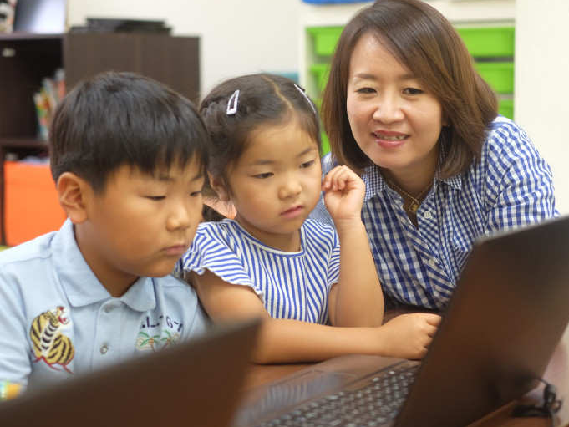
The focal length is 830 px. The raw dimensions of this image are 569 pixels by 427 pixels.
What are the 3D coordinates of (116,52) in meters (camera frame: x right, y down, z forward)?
(-0.81, -0.77, 4.00)

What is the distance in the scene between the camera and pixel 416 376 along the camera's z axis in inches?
24.7

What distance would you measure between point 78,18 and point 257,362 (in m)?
4.48

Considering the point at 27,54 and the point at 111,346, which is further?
the point at 27,54

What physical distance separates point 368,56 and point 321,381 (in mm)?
645

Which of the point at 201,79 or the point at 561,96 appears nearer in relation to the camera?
the point at 561,96

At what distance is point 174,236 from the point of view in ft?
3.00

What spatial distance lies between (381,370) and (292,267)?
0.31 meters

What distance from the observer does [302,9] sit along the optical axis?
3.58 meters

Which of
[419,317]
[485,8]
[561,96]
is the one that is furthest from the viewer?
[485,8]

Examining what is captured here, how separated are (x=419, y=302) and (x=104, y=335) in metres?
0.64

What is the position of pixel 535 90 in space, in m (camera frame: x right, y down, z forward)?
(0.77, -0.38, 2.56)

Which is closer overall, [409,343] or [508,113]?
[409,343]

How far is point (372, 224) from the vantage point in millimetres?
1481

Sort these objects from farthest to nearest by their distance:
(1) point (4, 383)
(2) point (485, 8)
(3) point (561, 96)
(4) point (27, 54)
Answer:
(4) point (27, 54), (2) point (485, 8), (3) point (561, 96), (1) point (4, 383)

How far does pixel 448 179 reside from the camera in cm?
138

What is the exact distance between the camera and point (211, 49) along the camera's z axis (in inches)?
183

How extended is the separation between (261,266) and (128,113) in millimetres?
320

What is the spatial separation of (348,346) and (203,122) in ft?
1.05

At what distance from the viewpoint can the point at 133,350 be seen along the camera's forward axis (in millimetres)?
988

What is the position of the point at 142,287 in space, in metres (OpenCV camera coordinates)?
(-0.17, 0.09, 1.01)

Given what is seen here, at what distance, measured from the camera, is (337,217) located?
1205 millimetres

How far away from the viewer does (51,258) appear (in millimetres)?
957
